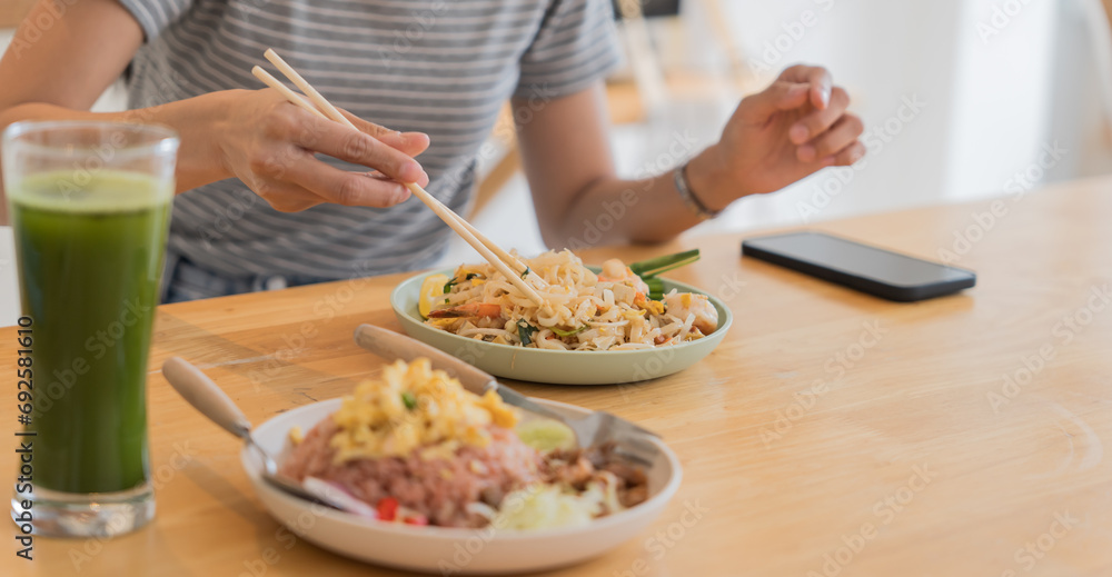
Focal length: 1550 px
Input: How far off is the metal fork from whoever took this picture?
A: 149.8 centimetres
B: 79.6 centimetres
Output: B
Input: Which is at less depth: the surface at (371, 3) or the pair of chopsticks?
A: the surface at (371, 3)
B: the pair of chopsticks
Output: B
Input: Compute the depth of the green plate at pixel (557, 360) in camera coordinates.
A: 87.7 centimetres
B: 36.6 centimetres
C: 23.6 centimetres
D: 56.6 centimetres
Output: A
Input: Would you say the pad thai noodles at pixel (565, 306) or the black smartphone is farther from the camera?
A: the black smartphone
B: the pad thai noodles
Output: A
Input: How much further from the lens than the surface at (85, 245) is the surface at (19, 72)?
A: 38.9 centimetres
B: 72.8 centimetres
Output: A
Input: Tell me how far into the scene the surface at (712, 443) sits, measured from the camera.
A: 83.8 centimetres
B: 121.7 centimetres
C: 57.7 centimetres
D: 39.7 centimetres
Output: A
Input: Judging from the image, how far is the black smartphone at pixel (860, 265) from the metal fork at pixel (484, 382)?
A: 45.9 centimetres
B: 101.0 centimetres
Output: A
